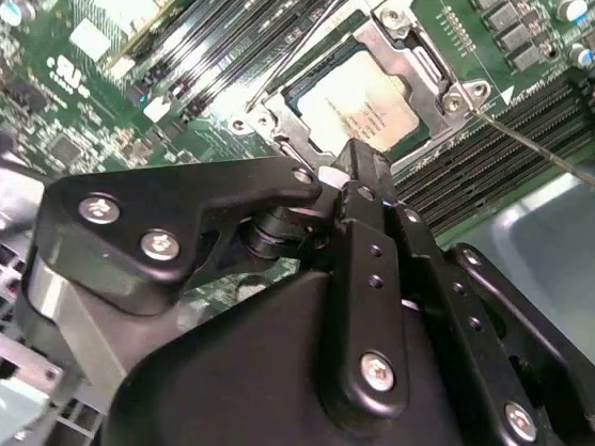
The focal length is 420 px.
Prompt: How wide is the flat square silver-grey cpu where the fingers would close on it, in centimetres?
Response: 4.6

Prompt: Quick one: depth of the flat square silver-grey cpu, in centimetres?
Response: 18.5

